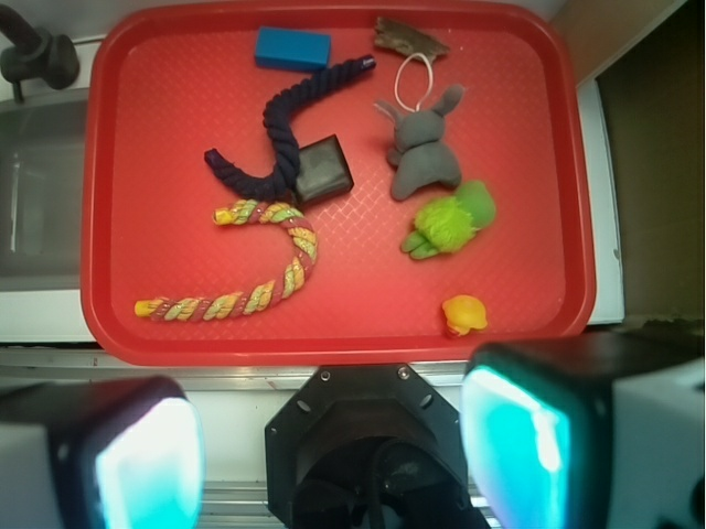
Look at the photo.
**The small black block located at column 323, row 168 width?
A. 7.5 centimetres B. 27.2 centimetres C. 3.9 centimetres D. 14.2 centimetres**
C

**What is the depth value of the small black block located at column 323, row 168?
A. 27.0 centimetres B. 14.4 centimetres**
A

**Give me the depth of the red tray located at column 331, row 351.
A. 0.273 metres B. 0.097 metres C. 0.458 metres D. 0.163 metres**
A

